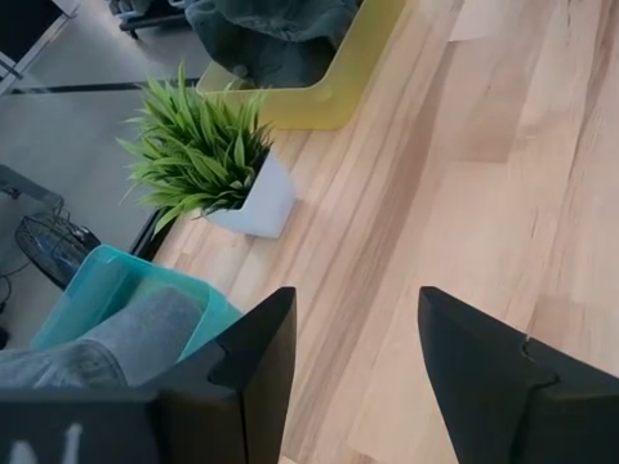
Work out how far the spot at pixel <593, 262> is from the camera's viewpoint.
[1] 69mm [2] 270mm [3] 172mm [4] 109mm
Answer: [2]
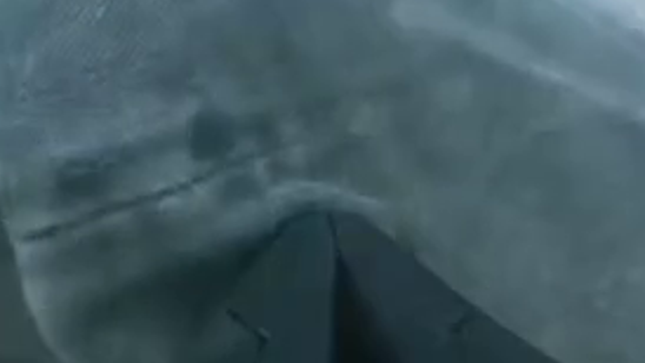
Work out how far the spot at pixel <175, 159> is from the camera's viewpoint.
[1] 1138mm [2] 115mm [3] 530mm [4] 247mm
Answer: [2]
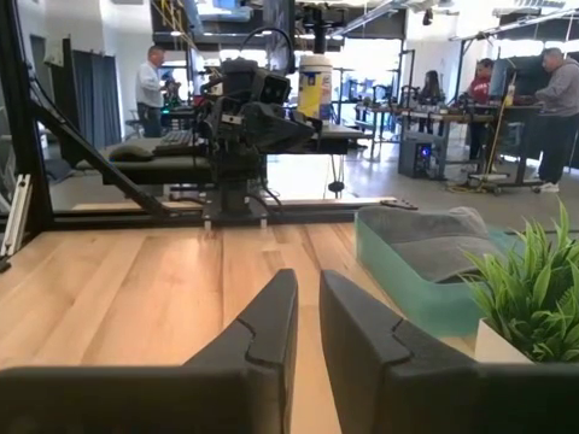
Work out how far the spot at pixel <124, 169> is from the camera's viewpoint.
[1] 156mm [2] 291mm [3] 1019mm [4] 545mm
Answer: [3]
